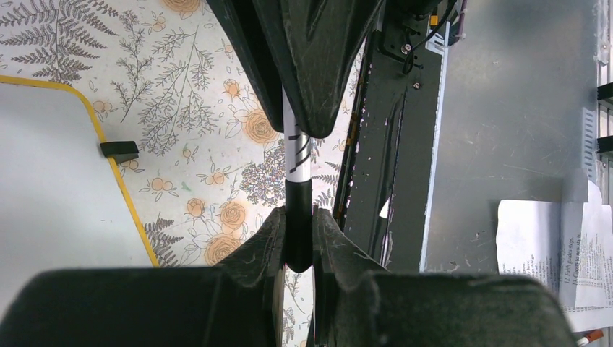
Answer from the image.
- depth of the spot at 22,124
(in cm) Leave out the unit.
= 22
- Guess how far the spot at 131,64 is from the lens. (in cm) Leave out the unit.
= 32
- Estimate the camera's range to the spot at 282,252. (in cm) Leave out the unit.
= 10
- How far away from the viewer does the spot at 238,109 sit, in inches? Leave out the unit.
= 14
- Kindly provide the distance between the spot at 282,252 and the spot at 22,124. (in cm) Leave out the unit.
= 24
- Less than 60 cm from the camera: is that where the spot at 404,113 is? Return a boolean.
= true
